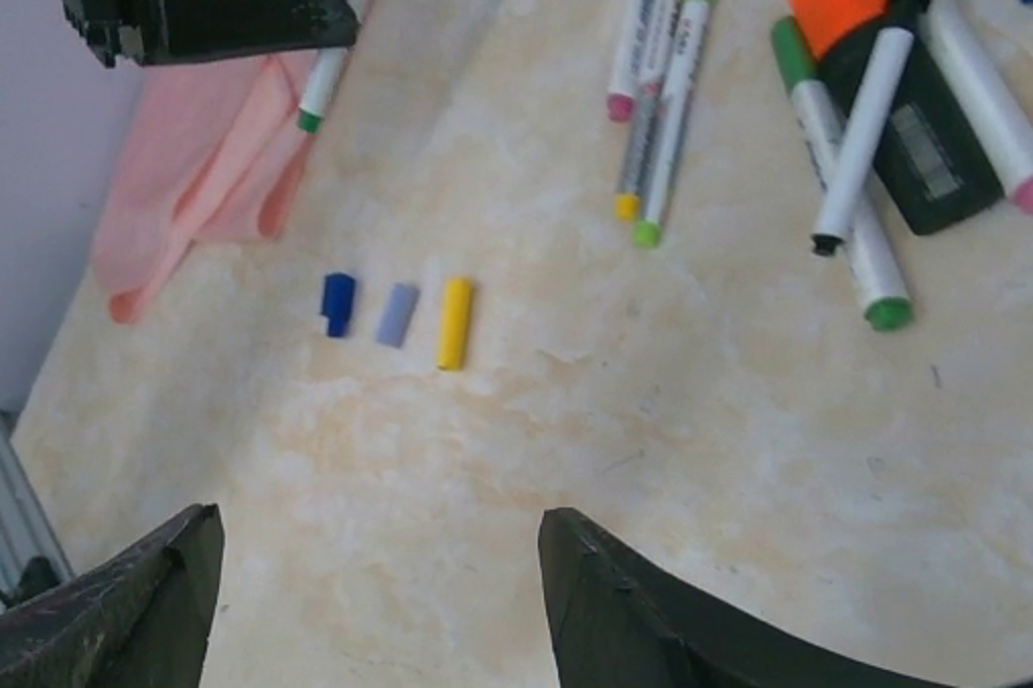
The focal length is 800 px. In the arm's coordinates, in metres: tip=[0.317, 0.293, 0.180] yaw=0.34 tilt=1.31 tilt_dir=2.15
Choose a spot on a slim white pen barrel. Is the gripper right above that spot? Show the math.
Slim white pen barrel: pixel (875, 100)
Going straight down, the gripper lands at: (712, 606)
Gap right in the image ≈ 0.082 m
Gap up in the image ≈ 0.144 m
Image right, in the arm's axes = (cos(yaw), sin(yaw)) = (cos(0.34), sin(0.34)) = (0.943, 0.333)
Image up, in the arm's axes = (-sin(yaw), cos(yaw)) = (-0.333, 0.943)
Move = gap right * image right + gap up * image up = 0.082 * (0.943, 0.333) + 0.144 * (-0.333, 0.943) = (0.029, 0.163) m
Goal = tip + move = (0.317, 0.293) + (0.029, 0.163) = (0.346, 0.456) m
Length of the move = sqrt(0.029^2 + 0.163^2) = 0.166 m
Lined up (within 0.02 m)? 0.166 >= 0.02, so no
